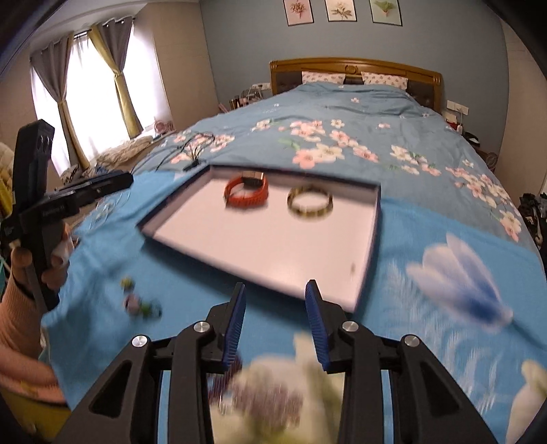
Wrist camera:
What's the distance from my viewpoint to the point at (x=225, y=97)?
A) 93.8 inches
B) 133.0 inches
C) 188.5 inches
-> A
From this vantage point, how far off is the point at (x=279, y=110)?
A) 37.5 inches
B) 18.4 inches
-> A
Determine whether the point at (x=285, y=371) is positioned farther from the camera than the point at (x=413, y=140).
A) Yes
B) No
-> B
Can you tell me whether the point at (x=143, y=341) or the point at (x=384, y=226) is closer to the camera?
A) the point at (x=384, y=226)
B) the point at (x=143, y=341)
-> B
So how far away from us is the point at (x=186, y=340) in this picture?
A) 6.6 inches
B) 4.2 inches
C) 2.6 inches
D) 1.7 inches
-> C
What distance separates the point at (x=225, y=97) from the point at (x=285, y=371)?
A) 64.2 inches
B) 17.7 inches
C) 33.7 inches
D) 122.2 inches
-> D
